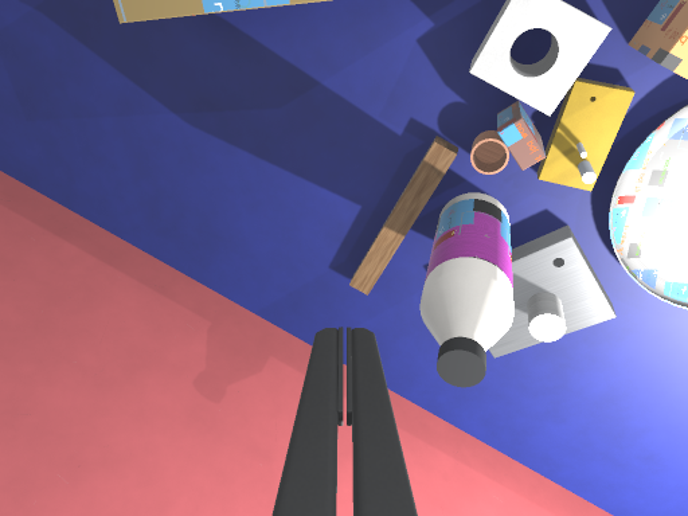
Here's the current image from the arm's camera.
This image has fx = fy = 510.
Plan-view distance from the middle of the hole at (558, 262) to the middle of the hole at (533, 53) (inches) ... 7 inches
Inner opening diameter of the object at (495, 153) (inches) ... 1 inch
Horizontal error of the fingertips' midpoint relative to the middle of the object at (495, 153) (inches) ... 3 inches
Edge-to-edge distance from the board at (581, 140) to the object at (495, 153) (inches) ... 1 inch
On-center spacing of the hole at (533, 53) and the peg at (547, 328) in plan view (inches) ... 9 inches
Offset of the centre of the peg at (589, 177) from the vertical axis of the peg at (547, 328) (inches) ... 5 inches
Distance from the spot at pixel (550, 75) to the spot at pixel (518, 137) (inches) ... 2 inches
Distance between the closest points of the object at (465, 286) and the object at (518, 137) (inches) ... 2 inches
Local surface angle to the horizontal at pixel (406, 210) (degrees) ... 0°
